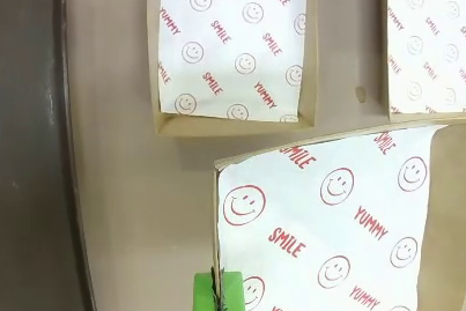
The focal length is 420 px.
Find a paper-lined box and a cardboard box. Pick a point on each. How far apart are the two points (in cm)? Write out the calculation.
Paper-lined box: at (439, 16), depth ≈ 35.9 cm
Cardboard box: at (170, 124), depth ≈ 34.0 cm
Offset in the image plane ≈ 27.9 cm
Depth offset = 35.9 - 34.0 = 1.9 cm
Distance = sqrt(offset in the image plane^2 + depth offset^2) = sqrt(27.9^2 + 1.9^2) = 28.0 cm
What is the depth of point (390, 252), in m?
0.187
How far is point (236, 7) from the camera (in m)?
0.333
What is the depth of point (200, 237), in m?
0.385
